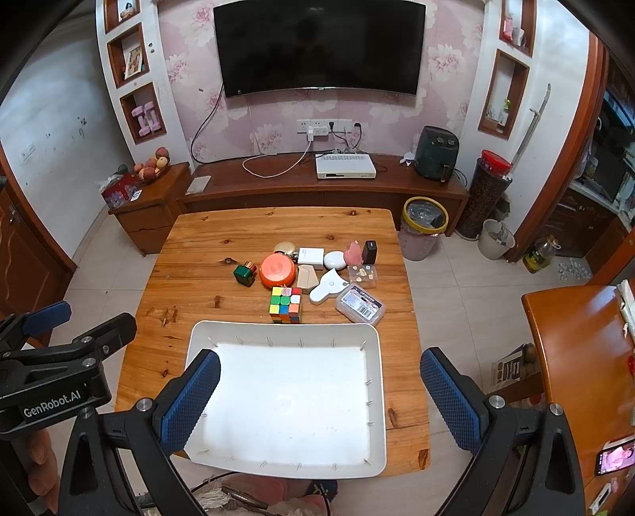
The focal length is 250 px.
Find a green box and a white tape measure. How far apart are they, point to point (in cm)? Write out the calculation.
Green box: pixel (244, 274), depth ≈ 49.3 cm
White tape measure: pixel (328, 286), depth ≈ 49.8 cm
Gap in the image plane ≈ 17.6 cm
Depth gap = 49.8 − 49.3 = 0.5 cm
Total distance = √(gap in the image plane² + depth gap²) = √(17.6² + 0.5²) = 17.6 cm
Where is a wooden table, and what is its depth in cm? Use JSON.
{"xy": [199, 254], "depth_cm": 57.2}
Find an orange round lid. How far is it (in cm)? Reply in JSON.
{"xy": [278, 270], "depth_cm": 49.2}
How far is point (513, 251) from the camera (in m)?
1.30
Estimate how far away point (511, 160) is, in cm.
112.1
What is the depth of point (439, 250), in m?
1.42
